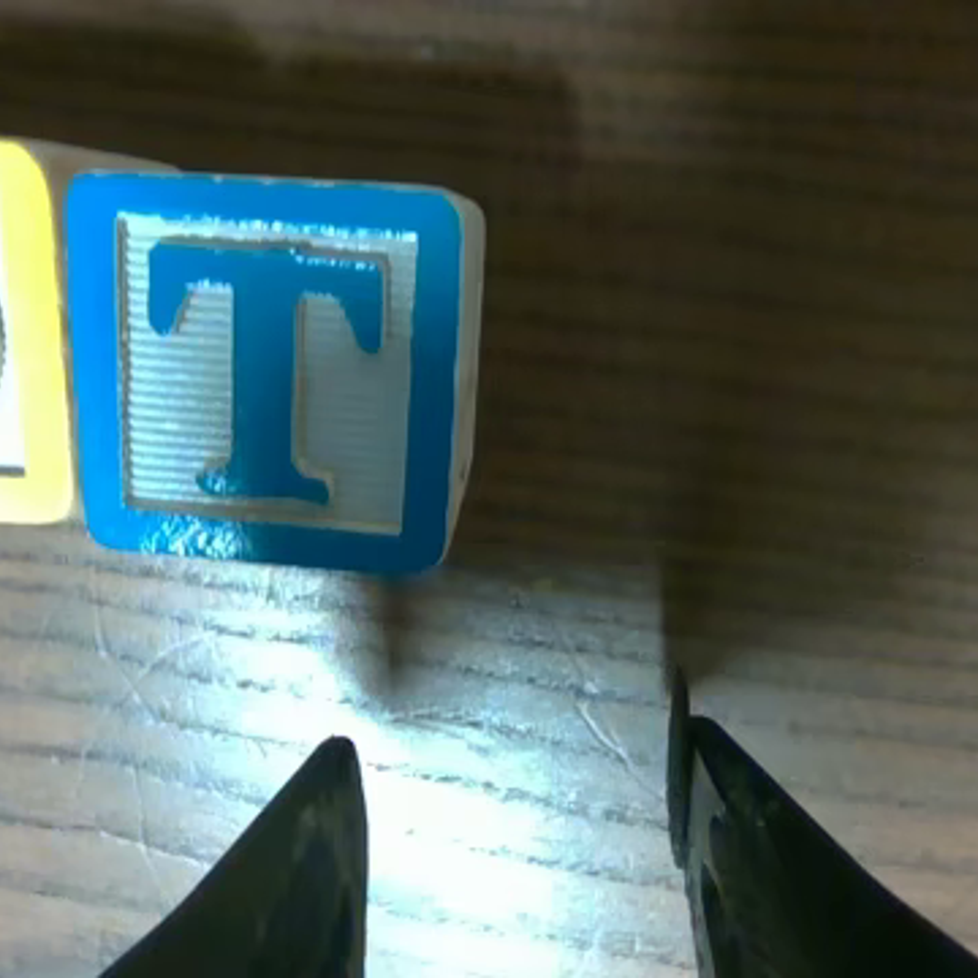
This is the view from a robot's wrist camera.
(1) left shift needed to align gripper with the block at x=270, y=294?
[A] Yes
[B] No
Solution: [A] Yes
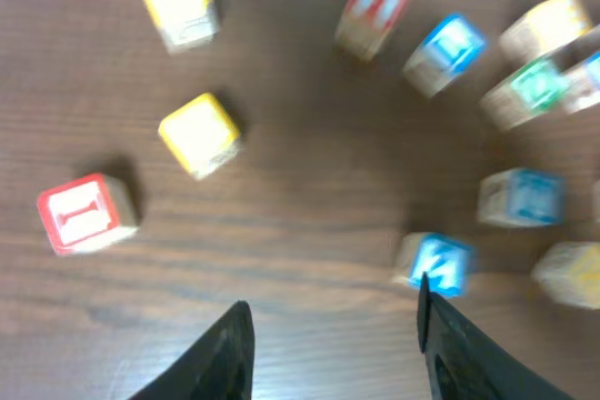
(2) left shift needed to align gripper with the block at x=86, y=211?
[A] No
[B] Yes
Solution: [B] Yes
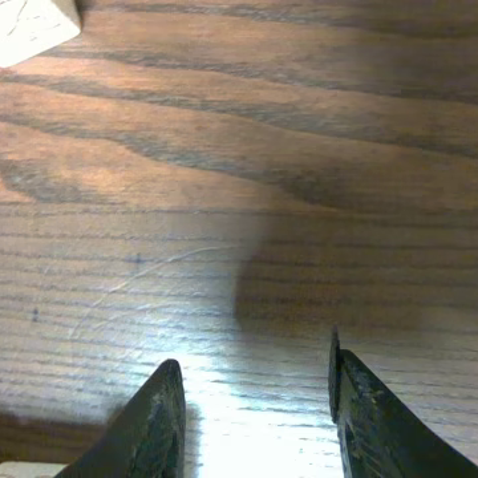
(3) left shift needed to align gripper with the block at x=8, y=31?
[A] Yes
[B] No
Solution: [A] Yes
